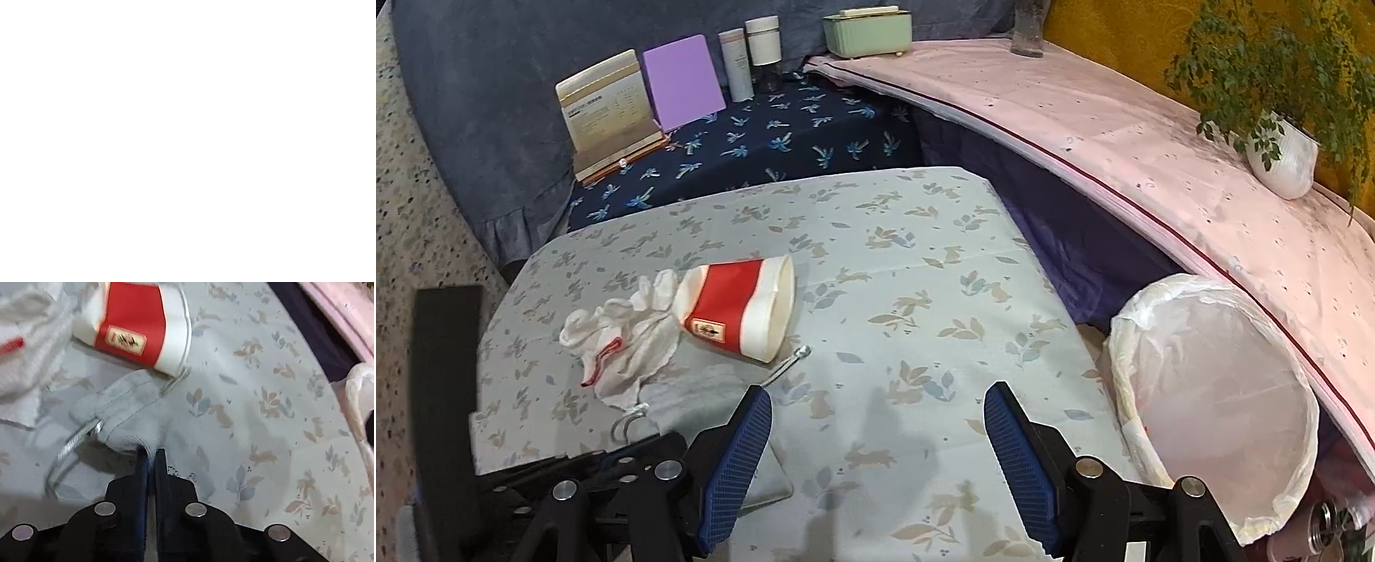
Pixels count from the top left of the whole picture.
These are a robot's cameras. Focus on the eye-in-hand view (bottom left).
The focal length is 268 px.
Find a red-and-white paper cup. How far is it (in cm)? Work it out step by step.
Position in the image: (137, 325)
Opposite edges: (83, 302), (191, 338)
Size in the image = √((191 - 83)² + (338 - 302)²) = 114 px
Real size ≈ 8.5 cm
Distance from the camera = focal length × real size / size in the image = 268 × 8.5 / 114 = 20.0 cm
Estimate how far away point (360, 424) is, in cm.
25.4
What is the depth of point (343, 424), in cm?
25.5
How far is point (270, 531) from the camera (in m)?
0.064
